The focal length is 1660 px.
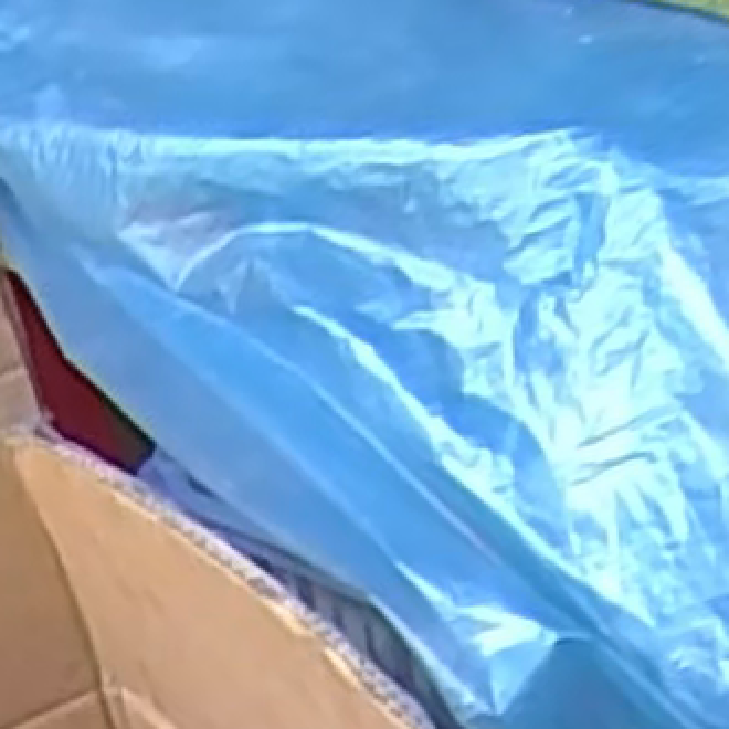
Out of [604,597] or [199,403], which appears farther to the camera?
[199,403]

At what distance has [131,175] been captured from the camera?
45.2cm

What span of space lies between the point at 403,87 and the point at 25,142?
0.390ft

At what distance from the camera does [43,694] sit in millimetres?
671

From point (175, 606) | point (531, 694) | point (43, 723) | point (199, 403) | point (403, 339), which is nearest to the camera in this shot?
point (531, 694)

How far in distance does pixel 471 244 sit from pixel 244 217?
69mm

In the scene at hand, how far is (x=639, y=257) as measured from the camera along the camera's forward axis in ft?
1.214

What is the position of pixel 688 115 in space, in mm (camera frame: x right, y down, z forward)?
(74, -57, 385)

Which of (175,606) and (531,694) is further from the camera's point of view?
(175,606)

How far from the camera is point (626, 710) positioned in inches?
13.65

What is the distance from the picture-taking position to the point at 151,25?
504mm

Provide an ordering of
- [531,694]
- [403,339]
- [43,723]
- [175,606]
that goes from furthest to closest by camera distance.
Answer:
[43,723], [175,606], [403,339], [531,694]

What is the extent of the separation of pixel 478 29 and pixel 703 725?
185 mm

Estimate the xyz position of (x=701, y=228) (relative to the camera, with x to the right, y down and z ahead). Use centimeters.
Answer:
(7.4, -3.0, 36.7)

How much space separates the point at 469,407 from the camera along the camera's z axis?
1.289ft

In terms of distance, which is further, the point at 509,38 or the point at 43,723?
the point at 43,723

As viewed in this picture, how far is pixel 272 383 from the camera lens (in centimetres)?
44.1

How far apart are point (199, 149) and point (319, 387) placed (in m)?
0.069

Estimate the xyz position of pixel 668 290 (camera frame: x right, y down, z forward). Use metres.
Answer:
(0.067, -0.016, 0.368)

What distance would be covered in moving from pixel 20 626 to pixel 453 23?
0.334 metres

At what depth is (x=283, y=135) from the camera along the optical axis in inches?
17.03

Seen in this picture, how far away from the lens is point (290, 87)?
450 mm

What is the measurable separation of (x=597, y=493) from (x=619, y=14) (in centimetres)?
12.9
